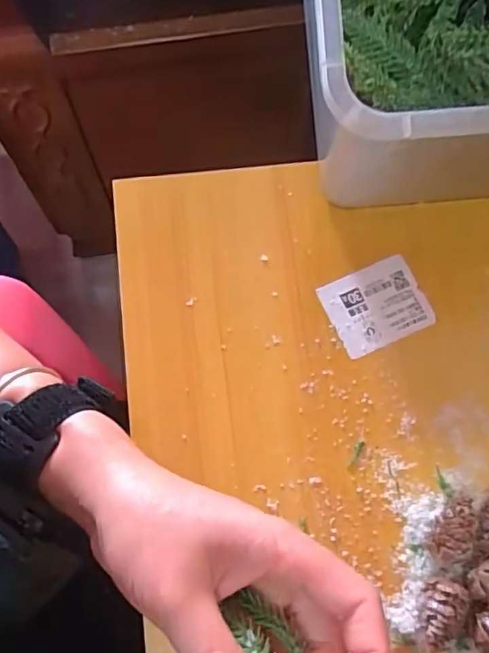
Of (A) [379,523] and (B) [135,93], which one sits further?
(B) [135,93]

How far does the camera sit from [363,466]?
0.985ft

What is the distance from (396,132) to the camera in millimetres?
212

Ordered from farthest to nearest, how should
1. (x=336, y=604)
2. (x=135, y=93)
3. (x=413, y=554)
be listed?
1. (x=135, y=93)
2. (x=413, y=554)
3. (x=336, y=604)

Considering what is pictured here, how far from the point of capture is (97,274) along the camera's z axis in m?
0.932

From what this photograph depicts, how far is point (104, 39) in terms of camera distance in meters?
0.540

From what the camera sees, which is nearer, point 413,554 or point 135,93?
point 413,554

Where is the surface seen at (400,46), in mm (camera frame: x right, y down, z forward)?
(66, -116, 251)

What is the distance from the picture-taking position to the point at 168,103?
2.033 feet

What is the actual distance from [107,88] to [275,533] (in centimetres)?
52.3

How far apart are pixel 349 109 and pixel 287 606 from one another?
191 mm

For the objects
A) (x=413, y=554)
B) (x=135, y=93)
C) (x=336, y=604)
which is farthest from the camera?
(x=135, y=93)

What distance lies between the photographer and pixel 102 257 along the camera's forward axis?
91.9 cm

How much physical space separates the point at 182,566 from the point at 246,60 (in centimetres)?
52.5

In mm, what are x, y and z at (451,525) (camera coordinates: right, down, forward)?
(106, 105, 271)

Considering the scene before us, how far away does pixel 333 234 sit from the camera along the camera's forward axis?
1.149 ft

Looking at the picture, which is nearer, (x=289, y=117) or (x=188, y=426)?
(x=188, y=426)

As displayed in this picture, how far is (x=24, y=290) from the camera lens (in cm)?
35.3

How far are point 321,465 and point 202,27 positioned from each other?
1.449 feet

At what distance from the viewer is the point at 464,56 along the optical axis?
0.227 m

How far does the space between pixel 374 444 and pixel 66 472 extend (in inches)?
6.80

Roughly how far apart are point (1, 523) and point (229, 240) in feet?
0.673

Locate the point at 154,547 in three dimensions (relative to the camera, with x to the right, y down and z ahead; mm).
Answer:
(-33, 81, 186)
